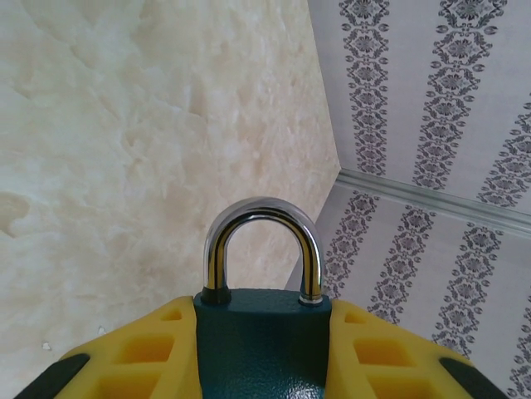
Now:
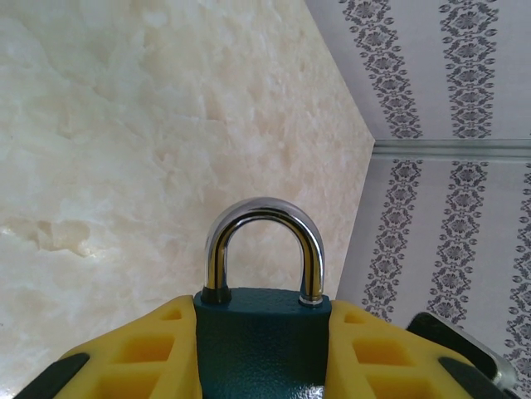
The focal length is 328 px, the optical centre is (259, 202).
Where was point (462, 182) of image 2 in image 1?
[410, 226]
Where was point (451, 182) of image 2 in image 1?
[401, 224]
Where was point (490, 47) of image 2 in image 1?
[464, 112]
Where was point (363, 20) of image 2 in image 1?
[360, 53]
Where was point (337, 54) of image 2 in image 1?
[327, 77]
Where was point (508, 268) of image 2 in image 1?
[433, 314]
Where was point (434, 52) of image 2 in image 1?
[416, 102]
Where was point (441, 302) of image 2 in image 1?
hidden
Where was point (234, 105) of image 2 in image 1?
[220, 103]
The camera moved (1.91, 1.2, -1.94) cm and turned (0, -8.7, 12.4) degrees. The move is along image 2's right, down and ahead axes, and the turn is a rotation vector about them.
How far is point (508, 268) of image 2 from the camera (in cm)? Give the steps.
In image 1: (433, 314)
Lens distortion: small
With the camera's turn undone = (433, 314) rotated by (0, 8.7, -12.4) degrees = (526, 276)
Shift in x = 526 − 508 = 18 px
Pixels from centre = 526 − 259 = 267 px
Depth = (focal length × move right − pixels from centre × move ahead) / shift = (328 × 1.91 − 267 × (-1.94)) / 18 = (626.48 − (-517.98)) / 18 = 1144.46 / 18 = 63.6 cm
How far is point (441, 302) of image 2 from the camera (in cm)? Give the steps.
In image 1: hidden, so can't triangulate
Depth by eye ≈ 66.3 cm
